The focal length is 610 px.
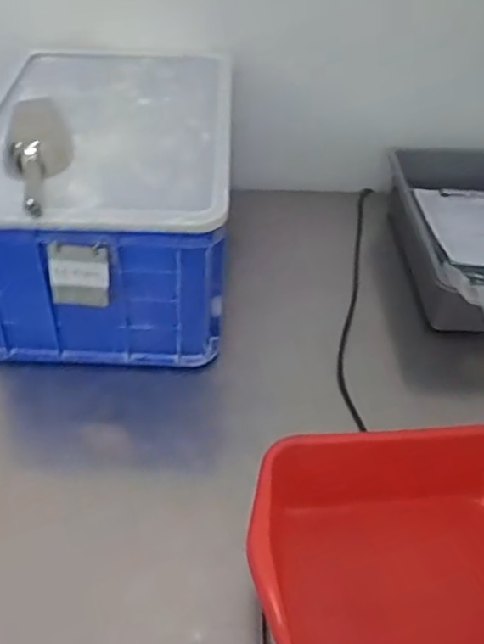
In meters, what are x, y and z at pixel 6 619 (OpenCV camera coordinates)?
(-0.256, 0.321, 0.699)

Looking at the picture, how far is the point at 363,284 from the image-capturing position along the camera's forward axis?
3.388ft

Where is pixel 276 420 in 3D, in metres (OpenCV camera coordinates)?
(0.045, 0.127, 0.815)

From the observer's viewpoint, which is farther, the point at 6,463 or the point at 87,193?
the point at 6,463

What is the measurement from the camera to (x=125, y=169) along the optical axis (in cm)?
78.9

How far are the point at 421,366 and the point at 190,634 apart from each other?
534mm

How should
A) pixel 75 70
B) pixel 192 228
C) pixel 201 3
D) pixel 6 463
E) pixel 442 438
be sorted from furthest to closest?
1. pixel 201 3
2. pixel 75 70
3. pixel 6 463
4. pixel 192 228
5. pixel 442 438

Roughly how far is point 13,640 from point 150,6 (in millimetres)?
1085

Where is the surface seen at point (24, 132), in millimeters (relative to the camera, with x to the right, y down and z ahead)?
(-280, -244, 765)

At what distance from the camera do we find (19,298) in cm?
80.2

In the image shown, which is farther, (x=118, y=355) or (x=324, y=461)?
(x=118, y=355)

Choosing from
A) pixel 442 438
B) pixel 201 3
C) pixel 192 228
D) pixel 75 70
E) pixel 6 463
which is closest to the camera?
pixel 442 438

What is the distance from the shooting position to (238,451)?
2.602ft

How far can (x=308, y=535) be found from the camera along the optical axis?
0.625 m

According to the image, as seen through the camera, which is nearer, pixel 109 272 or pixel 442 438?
pixel 442 438

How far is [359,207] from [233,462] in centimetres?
60.5

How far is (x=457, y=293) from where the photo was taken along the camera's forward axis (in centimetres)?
85.6

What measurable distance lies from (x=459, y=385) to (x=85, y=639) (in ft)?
2.035

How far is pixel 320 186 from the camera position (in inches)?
51.84

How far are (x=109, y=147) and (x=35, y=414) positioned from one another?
15.33 inches

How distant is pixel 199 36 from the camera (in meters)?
1.174

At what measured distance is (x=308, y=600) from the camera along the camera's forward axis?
1.974 feet

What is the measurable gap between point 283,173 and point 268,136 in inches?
3.43
